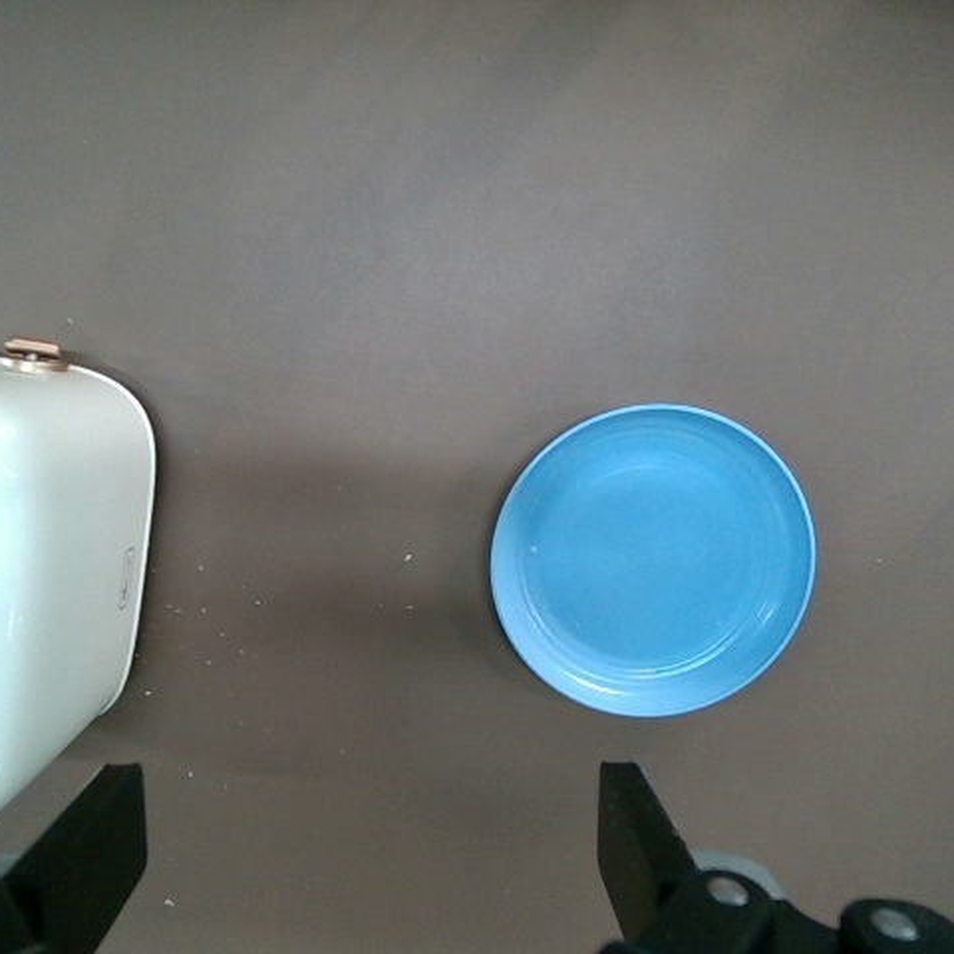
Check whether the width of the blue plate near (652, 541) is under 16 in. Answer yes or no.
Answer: Yes
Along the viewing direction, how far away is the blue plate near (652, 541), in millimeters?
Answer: I'd estimate 490 mm.
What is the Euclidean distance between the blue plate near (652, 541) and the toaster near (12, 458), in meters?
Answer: My estimate is 0.363 m.
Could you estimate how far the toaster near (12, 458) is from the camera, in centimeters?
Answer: The toaster near (12, 458) sits about 33.3 cm away.
